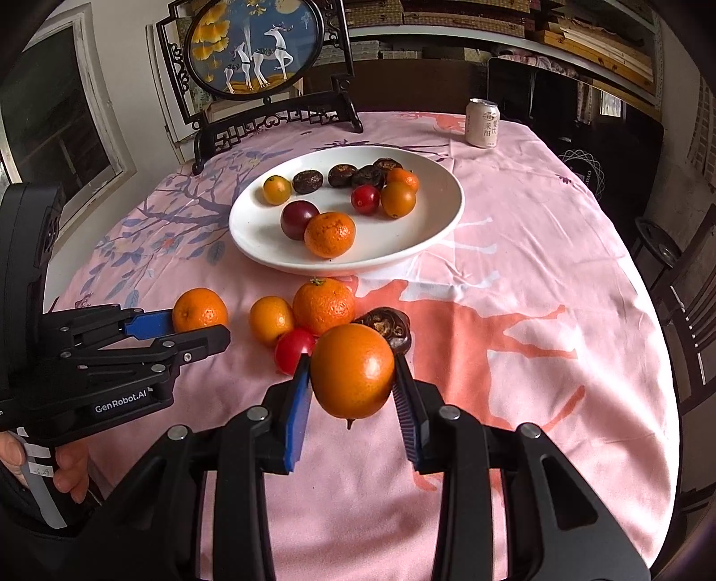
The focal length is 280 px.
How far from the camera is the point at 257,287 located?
244 millimetres

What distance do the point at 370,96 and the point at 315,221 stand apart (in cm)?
112.3

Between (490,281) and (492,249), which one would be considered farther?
(492,249)

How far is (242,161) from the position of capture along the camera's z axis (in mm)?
476

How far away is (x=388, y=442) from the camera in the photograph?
149 mm

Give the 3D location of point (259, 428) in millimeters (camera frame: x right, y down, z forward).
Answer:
(-28, 41, 72)

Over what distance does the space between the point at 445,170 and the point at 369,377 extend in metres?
0.28

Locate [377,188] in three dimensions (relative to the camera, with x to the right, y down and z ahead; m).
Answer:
(0.026, -0.119, 0.302)

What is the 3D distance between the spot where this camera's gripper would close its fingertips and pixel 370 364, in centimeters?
2.9

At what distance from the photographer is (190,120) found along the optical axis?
462 millimetres

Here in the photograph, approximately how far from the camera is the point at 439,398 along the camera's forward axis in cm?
8.7

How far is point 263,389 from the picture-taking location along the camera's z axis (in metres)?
0.18

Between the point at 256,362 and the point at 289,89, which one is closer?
the point at 256,362

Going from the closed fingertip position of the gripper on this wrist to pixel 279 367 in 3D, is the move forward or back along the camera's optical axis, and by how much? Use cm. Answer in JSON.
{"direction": "forward", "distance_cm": 4.4}

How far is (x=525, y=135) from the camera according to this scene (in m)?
0.47

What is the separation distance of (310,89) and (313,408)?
1398 mm

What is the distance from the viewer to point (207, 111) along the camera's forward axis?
1.17 m

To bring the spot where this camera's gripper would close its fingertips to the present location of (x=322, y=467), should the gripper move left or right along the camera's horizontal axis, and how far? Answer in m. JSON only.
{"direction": "left", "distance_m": 0.020}

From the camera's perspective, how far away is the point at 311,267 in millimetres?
202

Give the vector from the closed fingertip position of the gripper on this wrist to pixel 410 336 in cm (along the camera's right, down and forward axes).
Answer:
(3.7, -0.6, 5.3)

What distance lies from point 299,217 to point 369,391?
0.19 meters

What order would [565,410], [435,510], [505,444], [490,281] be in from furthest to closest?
[490,281], [565,410], [435,510], [505,444]

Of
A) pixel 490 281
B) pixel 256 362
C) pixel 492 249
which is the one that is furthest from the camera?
pixel 492 249

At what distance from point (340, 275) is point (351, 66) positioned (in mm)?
527

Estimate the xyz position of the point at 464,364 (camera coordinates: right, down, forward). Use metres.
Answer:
(0.075, 0.049, 0.173)

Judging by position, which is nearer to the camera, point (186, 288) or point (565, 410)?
point (565, 410)
